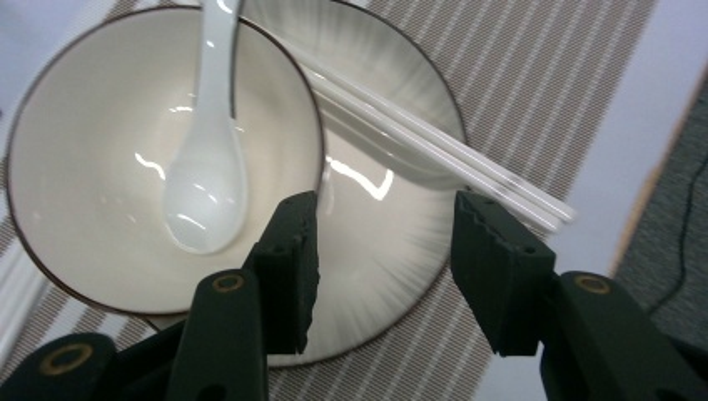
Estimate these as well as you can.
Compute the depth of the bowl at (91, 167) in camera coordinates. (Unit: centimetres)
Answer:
15.8 cm
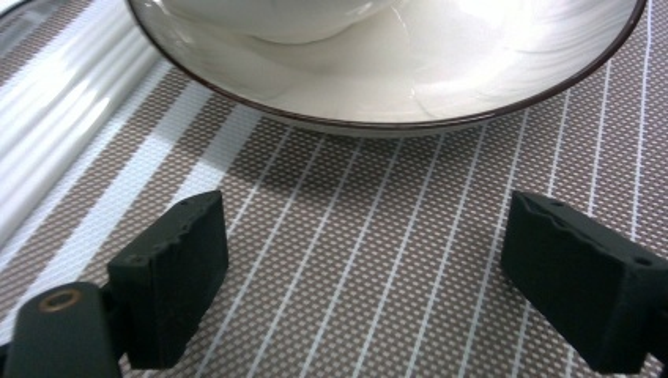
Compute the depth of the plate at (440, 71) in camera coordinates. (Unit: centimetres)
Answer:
12.3 cm
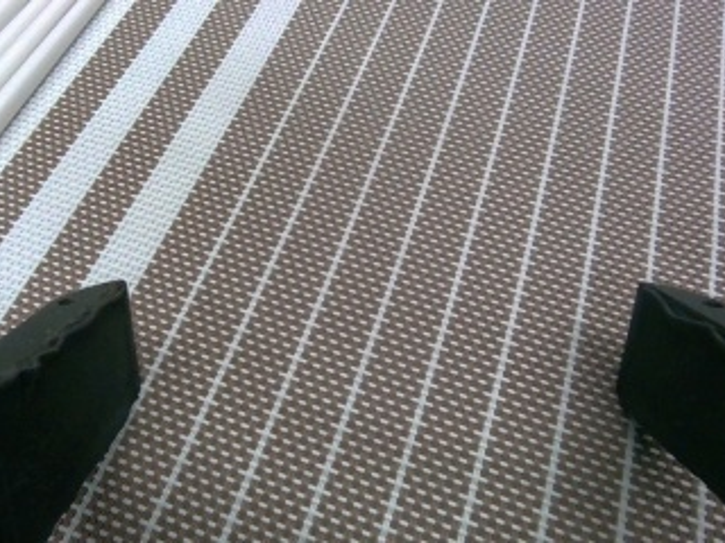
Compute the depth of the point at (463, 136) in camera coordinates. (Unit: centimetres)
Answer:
12.1 cm
